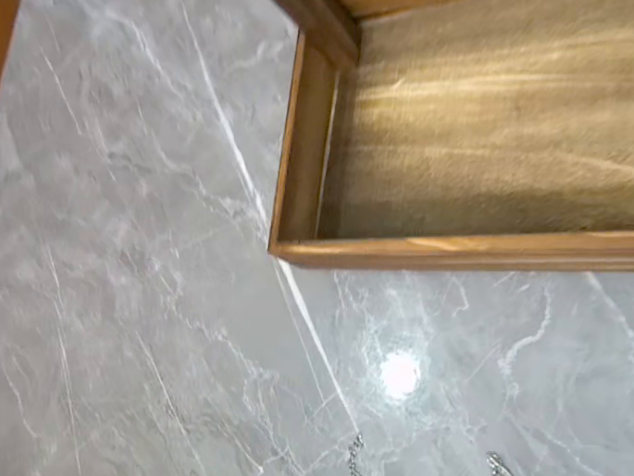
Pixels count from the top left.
> how far apart point column 172, row 55 and point column 615, row 335
I need it in millimetres. Just the number.
378
> how far away is point column 172, row 55 from the camera in this shot
I need it in millimetres. Just the number.
508
> In this picture, how far from the camera is point column 503, row 96 (millimetres)? Just the number.
341
> Tell me the distance between point column 466, row 230 and point column 503, row 96. I need it in millimetres. Just the number.
68
> Compute the depth difference, point column 146, row 164 minus point column 615, row 335. I need it in millimetres. Just the number.
212
